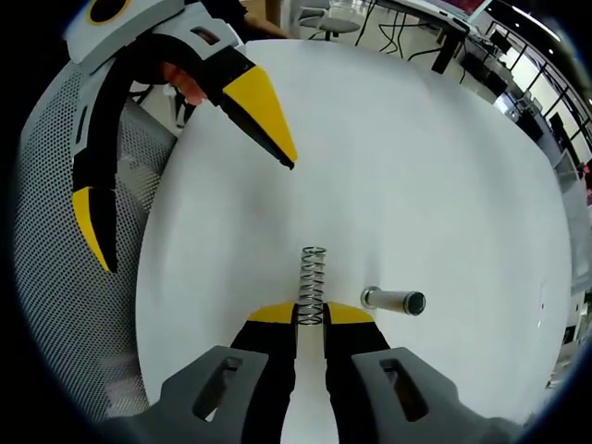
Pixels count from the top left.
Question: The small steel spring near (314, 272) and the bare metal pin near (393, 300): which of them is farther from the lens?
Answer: the small steel spring

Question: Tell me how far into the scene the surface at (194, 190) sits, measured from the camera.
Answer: 0.146 m

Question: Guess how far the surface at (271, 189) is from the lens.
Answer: 0.149 m

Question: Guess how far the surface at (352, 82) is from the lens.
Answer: 0.207 m

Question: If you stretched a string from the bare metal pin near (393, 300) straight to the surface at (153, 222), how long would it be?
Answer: 0.188 m

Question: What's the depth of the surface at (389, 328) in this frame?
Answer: 0.118 m

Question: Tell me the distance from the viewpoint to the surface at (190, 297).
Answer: 0.118 m

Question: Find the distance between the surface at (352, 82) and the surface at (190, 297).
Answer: 0.291 m

